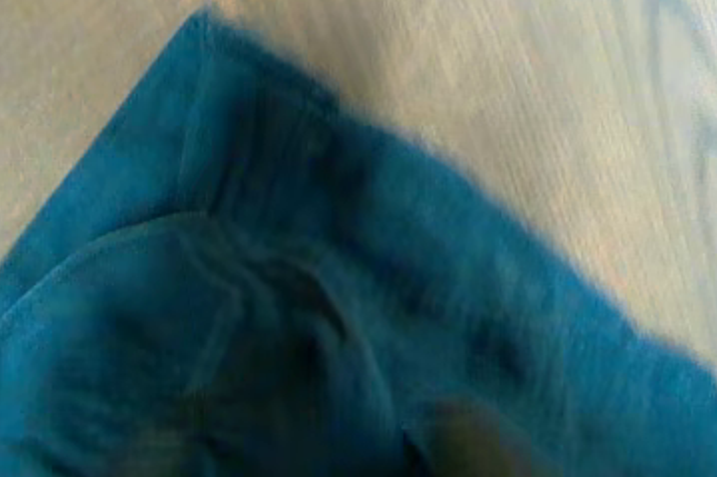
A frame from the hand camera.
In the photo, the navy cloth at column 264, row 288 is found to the left of the gripper.
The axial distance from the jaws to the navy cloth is 4.3 in.
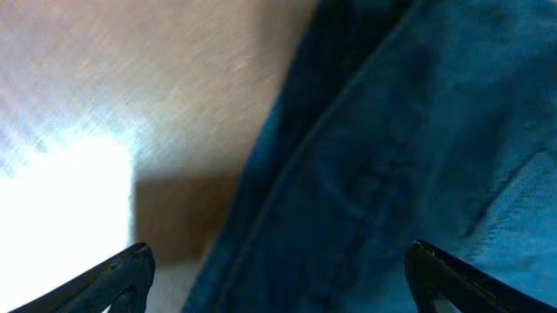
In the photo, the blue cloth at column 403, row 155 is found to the right of the gripper.
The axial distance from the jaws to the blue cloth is 2.0 in.
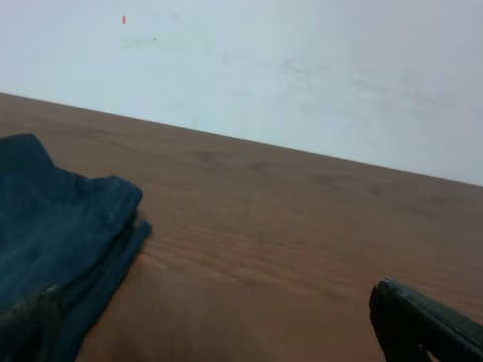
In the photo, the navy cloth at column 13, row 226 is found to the left of the gripper.
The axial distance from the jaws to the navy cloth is 7.1 in.
